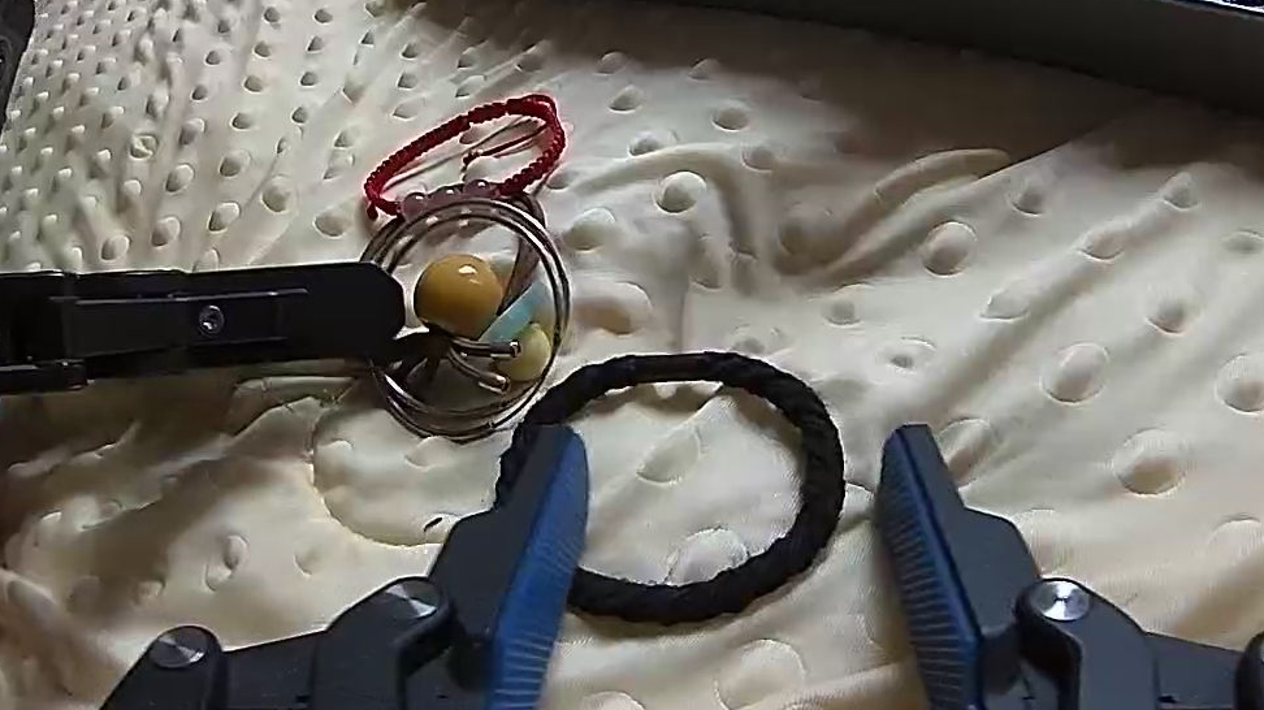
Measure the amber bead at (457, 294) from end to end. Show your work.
Actual span ≈ 1.6 cm
Opposite edges: (442, 331), (474, 255)
Span in pixels = √((474 - 442)² + (331 - 255)²) = 82 px
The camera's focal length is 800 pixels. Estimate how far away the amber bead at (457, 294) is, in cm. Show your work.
Distance = focal length · actual span / span in pixels = 800 · 1.6 / 82 = 15.6 cm
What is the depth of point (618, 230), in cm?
17.2
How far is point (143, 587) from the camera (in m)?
0.114
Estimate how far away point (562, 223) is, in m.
0.176
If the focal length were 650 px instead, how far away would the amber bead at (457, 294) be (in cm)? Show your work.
Distance = focal length · actual span / span in pixels = 650 · 1.6 / 82 = 12.7 cm
